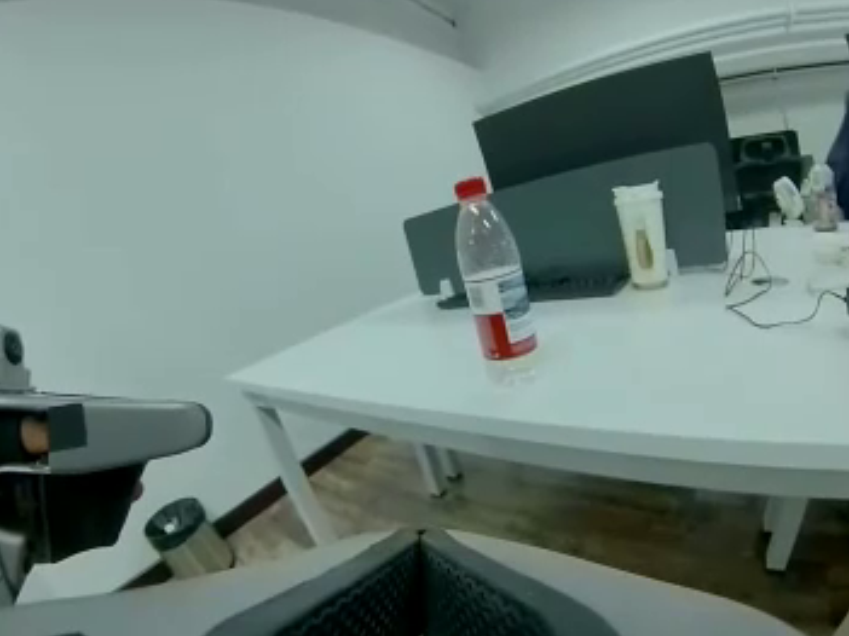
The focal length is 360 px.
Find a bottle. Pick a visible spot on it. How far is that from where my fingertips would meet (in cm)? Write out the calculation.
Where the fingertips would meet: at (408, 515), depth ≈ 10.7 cm
Bottle: at (482, 240), depth ≈ 36.0 cm
Forward = object depth - fingertip depth = 36.0 - 10.7 = 25.3 cm
Right of the fingertips ≈ 5.9 cm
Down from the fingertips ≈ -15.8 cm
Total distance = √(forward² + right² + down²) = √(25.3² + 5.9² + (-15.8)²) = 30.4 cm
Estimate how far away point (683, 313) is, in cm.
48.0
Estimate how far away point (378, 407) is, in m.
0.47
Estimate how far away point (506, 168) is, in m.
0.94
